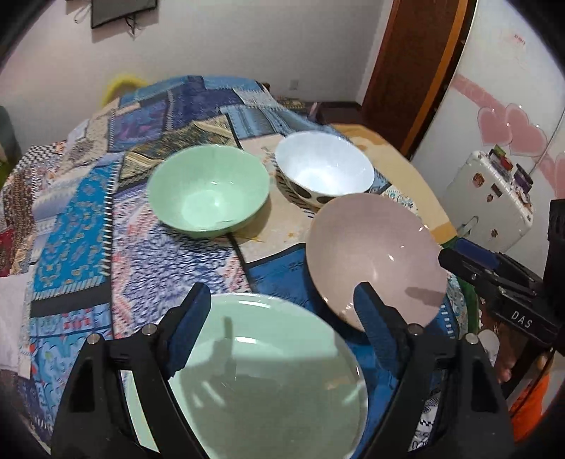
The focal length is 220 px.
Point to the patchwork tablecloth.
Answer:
(71, 219)

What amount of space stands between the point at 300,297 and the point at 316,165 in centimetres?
21.7

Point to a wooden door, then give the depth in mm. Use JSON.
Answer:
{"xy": [413, 63], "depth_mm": 1177}

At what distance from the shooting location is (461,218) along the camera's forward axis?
0.619 metres

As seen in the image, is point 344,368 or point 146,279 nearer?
point 344,368

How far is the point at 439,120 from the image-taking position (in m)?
0.858

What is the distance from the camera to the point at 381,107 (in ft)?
5.590

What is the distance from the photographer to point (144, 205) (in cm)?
24.4

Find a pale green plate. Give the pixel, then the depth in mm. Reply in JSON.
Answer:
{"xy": [261, 370], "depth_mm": 153}

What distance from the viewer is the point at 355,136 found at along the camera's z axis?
0.352m

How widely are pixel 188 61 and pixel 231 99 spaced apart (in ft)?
3.127

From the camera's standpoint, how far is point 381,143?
0.346 metres

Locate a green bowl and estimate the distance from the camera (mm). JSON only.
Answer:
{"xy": [208, 190], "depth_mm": 278}

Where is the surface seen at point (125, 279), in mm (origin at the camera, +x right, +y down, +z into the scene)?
(-179, 59, 195)

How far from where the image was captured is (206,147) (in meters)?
0.267

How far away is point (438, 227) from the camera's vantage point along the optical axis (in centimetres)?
27.1

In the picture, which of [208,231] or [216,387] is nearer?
[216,387]

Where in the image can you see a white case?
[491, 197]

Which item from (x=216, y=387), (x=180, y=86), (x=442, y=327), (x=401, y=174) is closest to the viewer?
(x=216, y=387)

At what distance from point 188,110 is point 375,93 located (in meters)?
1.974

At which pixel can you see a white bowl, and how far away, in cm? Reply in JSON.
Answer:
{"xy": [325, 169], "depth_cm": 33.3}

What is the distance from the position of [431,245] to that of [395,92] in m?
1.988

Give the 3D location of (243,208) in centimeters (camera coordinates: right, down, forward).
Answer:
(-4.8, -2.4, 26.2)
